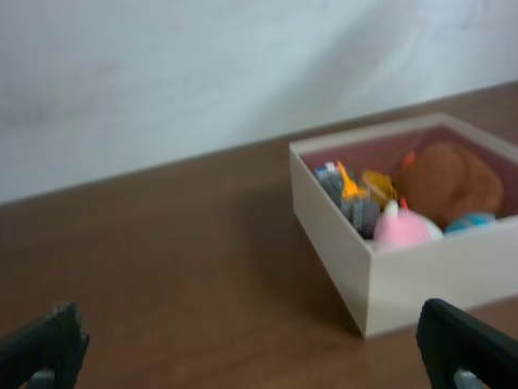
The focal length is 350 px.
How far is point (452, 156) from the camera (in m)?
0.34
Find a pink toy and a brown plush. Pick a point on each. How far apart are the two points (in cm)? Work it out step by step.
Pink toy: at (406, 228), depth ≈ 31.1 cm
Brown plush: at (449, 185), depth ≈ 33.3 cm
Offset across the image ≈ 6.4 cm
Depth offset = 33.3 - 31.1 = 2.2 cm
Distance = √(offset across the image² + depth offset²) = √(6.4² + 2.2²) = 6.8 cm
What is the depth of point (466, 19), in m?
0.65
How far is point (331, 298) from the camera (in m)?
0.32
